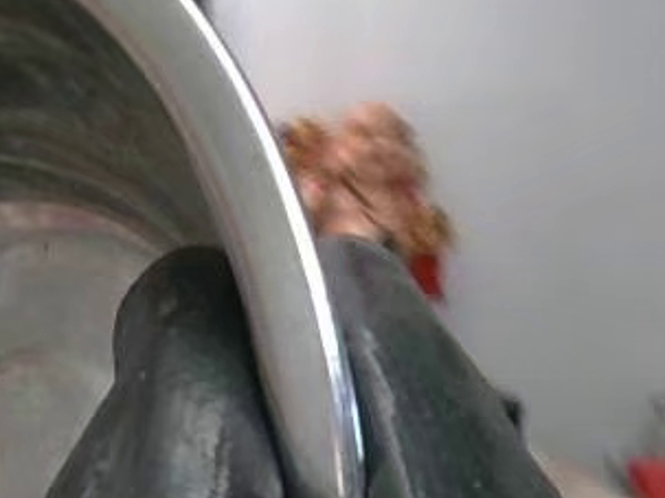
- Distance from the point at 253,389 to the point at 16,360 (mm)? No need to be exact.
- around 76 mm
- Work out how far the point at 336,466 is from the camera's viewpoint. Use mm. No need to be exact.
- around 59 mm
- Guess how far the point at 231,336 is from the lens. Use mm. No need to be exact.
- around 65 mm
